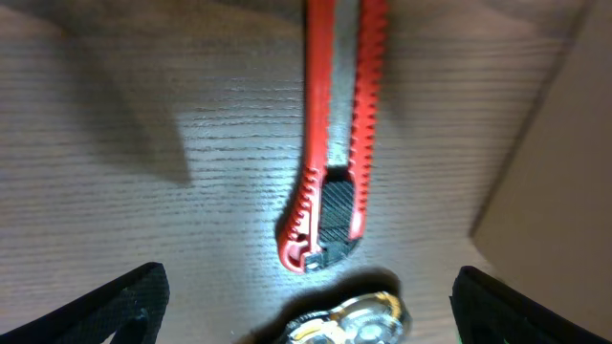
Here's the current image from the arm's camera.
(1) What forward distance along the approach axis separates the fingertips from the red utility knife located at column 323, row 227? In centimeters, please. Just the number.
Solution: 4.1
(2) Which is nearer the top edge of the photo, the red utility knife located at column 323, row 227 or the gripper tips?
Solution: the red utility knife located at column 323, row 227
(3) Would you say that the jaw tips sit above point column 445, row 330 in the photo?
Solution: yes
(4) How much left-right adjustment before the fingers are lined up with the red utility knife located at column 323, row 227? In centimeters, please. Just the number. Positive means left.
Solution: -0.7
